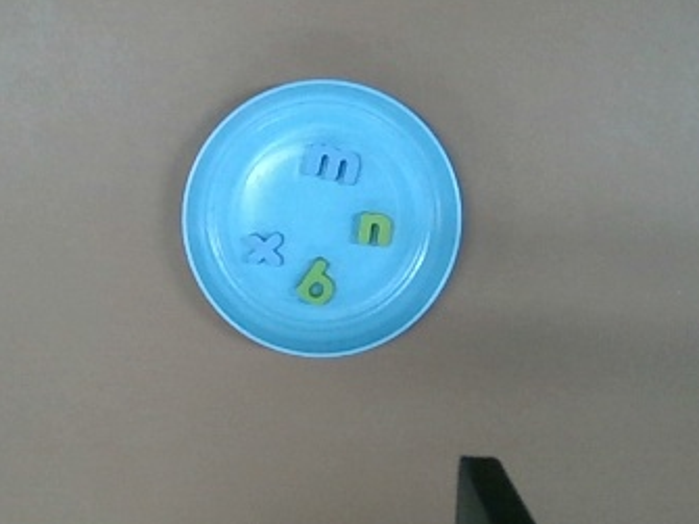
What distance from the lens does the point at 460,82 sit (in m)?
0.602

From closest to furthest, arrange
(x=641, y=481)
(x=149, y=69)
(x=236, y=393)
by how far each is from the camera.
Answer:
(x=149, y=69) < (x=236, y=393) < (x=641, y=481)

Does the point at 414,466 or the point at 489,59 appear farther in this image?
the point at 414,466

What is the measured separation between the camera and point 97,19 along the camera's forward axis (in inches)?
22.36

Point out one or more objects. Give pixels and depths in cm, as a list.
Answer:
- blue plate (224, 280): 59.4 cm

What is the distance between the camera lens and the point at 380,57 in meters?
0.593

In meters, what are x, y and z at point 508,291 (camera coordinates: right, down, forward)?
(0.118, 0.021, 0.628)

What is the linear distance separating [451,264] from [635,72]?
0.201 meters

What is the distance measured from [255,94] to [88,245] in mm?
168

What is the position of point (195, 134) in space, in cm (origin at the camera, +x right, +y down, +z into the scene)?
(-11.5, -9.5, 58.7)

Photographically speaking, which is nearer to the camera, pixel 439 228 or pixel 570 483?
pixel 439 228

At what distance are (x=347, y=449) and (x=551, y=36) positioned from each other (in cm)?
34.7

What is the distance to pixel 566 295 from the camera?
2.078 feet

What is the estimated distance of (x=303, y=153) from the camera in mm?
592

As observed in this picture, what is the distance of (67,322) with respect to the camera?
59.8 cm

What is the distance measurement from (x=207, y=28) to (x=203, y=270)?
178mm

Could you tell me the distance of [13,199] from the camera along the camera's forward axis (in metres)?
0.580

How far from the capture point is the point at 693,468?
0.664 m
